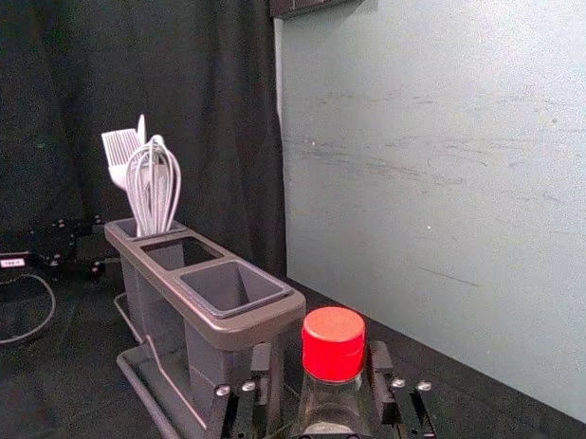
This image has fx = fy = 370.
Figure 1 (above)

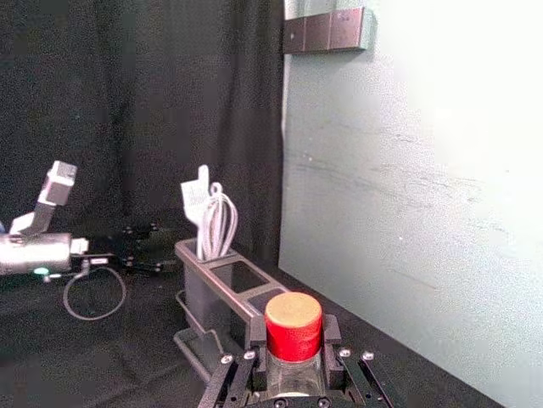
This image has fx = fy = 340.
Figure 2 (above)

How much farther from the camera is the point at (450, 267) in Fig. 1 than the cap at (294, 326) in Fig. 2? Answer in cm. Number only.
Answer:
57.4
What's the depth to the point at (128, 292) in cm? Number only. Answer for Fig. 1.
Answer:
36.3
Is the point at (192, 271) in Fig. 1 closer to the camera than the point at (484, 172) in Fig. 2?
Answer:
yep
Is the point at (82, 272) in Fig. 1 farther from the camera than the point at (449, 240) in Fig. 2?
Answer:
nope
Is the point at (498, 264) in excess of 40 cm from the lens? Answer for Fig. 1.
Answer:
yep
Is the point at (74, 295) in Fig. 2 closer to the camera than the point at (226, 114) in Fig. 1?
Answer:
yep
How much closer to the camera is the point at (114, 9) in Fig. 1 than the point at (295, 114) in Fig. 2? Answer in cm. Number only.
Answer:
24.2
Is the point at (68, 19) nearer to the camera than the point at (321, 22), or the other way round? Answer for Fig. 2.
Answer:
point at (68, 19)
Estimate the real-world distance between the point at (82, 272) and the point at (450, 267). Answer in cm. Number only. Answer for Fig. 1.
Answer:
61.4
